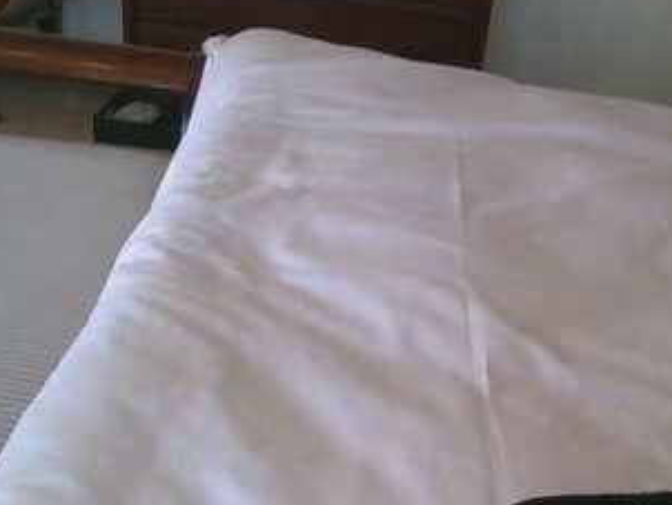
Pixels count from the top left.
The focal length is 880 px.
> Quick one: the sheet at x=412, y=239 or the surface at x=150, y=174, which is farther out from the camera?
the surface at x=150, y=174
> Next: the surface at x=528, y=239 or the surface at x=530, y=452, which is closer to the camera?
the surface at x=530, y=452
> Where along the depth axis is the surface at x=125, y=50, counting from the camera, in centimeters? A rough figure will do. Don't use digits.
one hundred fifty centimetres
